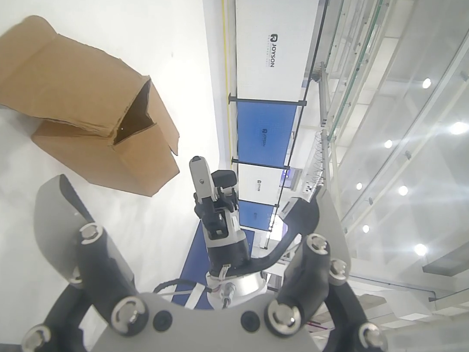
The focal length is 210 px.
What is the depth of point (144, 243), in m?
0.367
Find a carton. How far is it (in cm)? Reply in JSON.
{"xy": [70, 79], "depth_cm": 14.7}
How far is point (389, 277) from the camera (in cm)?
560.5
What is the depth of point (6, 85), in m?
0.132
